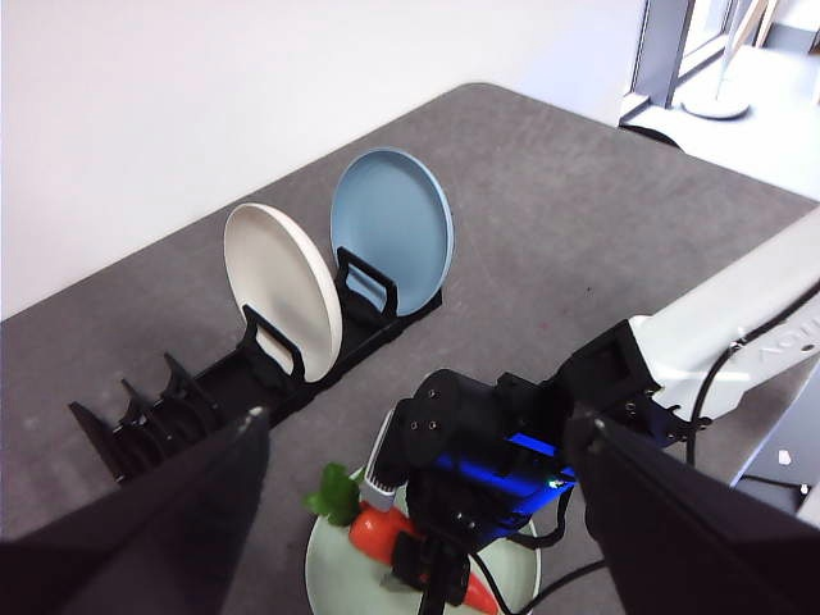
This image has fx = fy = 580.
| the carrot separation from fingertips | 34 cm |
